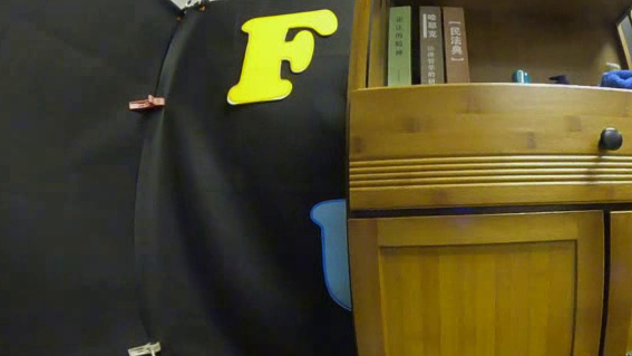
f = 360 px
Q1. From where this photo was taken, how far away is the round dark knob seen at (610, 138)? Give it in meters.
A1. 0.27

Q2. Let me know whether the surface at (433, 231) is farther from the camera than 0.2 m.
A2. yes

Q3. the surface at (272, 270) further than 0.4 m from cam
A3. yes

Q4. Need depth of the surface at (221, 5) from the camera. Give it in meters.
A4. 1.03

Q5. Check whether the distance from the camera to the surface at (249, 266) is below 0.55 m.
A5. no

Q6. Let me know the depth of the surface at (220, 225). Give it in meters.
A6. 0.88

Q7. Can you tell how far the surface at (329, 308) is from the camera? Give it in meters.
A7. 0.79

Q8. How far away from the viewer does the surface at (155, 275) sit? Give it in meters.
A8. 0.87

